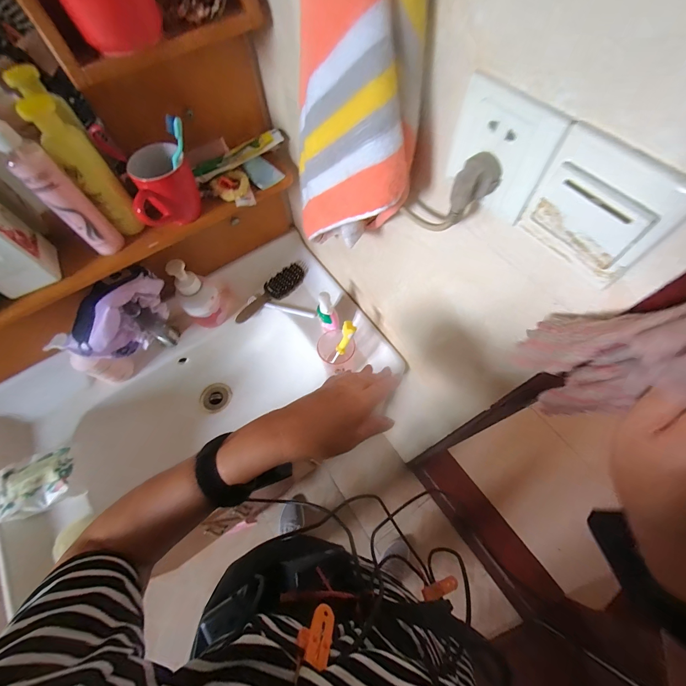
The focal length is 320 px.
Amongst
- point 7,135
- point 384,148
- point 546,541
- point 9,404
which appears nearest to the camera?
point 384,148

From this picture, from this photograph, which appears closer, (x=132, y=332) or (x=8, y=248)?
(x=8, y=248)

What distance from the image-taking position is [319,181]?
37.1 cm

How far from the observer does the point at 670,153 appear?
17.7 centimetres

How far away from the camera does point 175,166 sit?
0.46 meters

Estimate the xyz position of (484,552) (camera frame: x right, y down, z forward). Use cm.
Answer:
(53.0, 78.3, 119.2)

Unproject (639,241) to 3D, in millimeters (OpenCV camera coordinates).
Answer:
(190, -65, 205)

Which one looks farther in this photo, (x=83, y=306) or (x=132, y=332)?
(x=132, y=332)

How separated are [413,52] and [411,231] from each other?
0.20 metres

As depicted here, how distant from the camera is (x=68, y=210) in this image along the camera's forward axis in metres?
0.44

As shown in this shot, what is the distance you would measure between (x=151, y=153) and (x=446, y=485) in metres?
1.41

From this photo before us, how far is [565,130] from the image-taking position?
20.9cm

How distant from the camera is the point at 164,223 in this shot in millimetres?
520

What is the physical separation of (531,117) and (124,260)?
1.879 ft

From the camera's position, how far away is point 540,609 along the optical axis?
1023 millimetres

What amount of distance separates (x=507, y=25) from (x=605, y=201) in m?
0.13

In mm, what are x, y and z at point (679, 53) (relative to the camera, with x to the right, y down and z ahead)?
(165, -143, 157)

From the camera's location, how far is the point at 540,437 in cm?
135.9

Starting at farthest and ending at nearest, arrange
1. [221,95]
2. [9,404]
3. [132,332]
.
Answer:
[9,404]
[132,332]
[221,95]

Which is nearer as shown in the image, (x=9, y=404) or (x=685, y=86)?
(x=685, y=86)

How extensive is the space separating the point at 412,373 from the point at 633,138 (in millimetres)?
546

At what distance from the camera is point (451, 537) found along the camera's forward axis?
1.15 metres

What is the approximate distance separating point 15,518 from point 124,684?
0.59m
